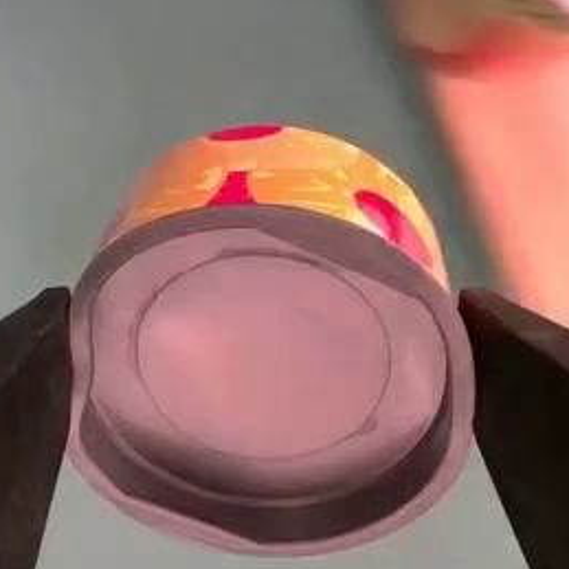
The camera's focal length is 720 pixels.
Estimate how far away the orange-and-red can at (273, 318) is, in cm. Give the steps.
Real size ≈ 6.7 cm
Edge pixels: (270, 552), (277, 126)
Size in the image = √((277 − 270)² + (552 − 126)²) = 426 px
Distance = focal length × real size / size in the image = 720 × 6.7 / 426 = 11.3 cm
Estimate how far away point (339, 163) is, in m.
0.109
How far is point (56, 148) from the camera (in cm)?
31.5
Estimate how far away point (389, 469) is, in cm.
11.4
